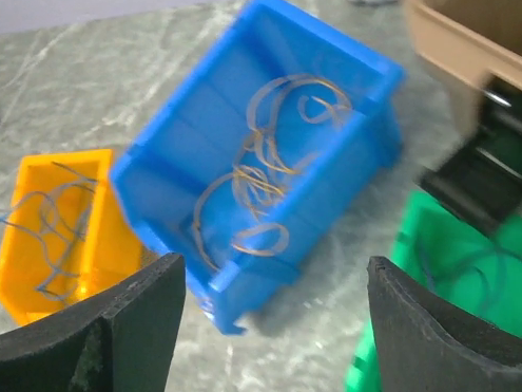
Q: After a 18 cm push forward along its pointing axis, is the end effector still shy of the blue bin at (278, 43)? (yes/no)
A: Yes
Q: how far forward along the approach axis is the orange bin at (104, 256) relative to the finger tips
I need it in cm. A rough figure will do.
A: 16 cm
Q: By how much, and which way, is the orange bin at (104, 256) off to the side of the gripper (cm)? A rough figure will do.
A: Left: 17 cm
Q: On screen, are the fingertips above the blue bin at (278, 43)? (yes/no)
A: No
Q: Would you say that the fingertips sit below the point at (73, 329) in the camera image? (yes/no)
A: No
